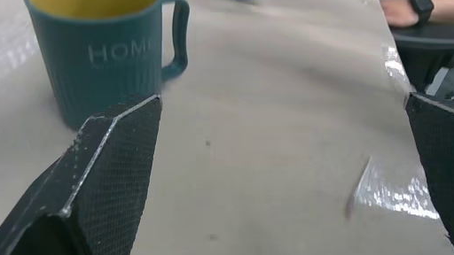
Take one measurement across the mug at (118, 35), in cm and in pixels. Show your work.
Actual size ≈ 10.3 cm
Endpoints: (43, 59), (189, 13)
Size in pixels = sqrt((189 - 43)^2 + (59 - 13)^2) = 153 px
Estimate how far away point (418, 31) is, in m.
0.779
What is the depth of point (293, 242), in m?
0.191
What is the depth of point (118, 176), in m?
0.071
